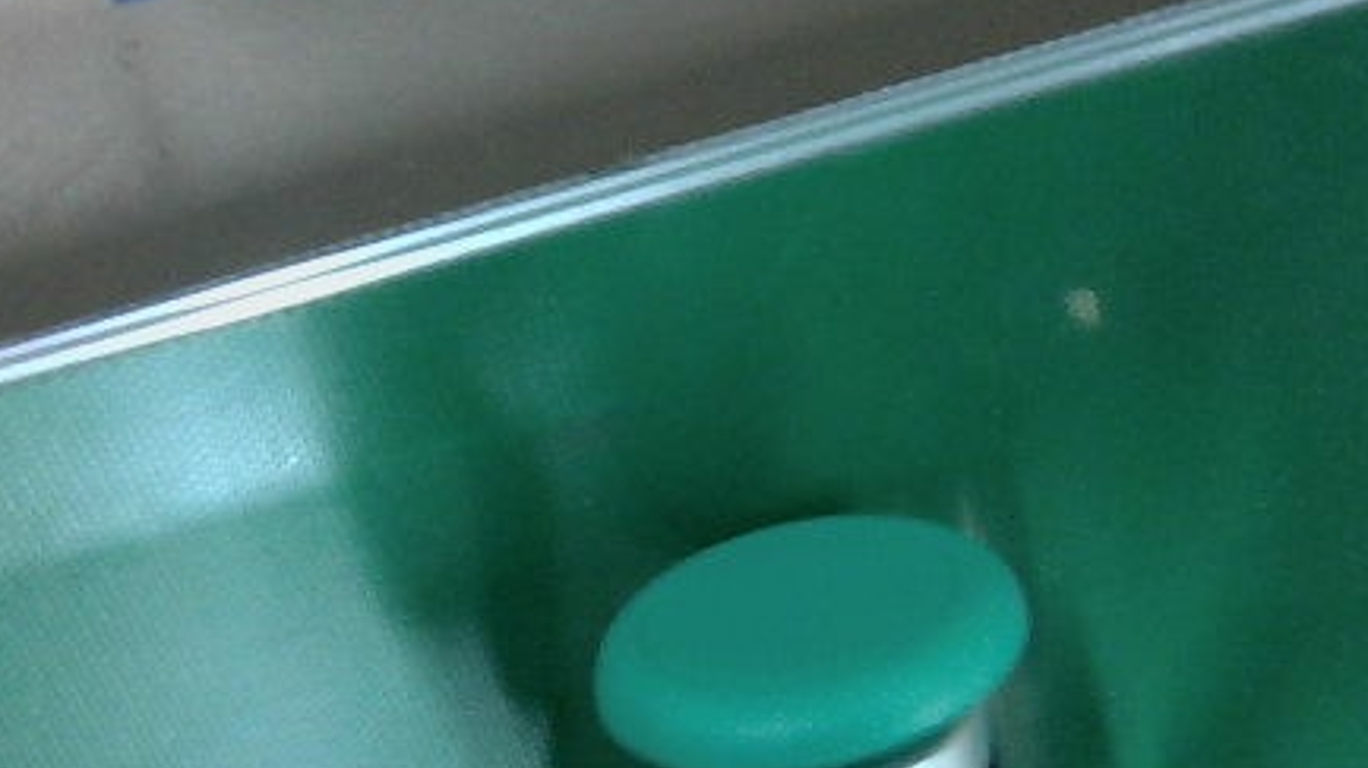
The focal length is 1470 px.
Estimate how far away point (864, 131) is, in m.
0.135
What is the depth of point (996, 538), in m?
0.152
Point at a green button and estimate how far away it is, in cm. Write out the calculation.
Position in the image: (810, 646)
Opposite edges: (597, 707), (1018, 594)
Size in pixels = sqrt((1018 - 597)^2 + (707 - 594)^2) = 436 px
Real size: about 4.4 cm
Depth = focal length * real size / size in pixels = 1470 * 4.4 / 436 = 14.8 cm
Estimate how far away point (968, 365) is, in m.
0.145
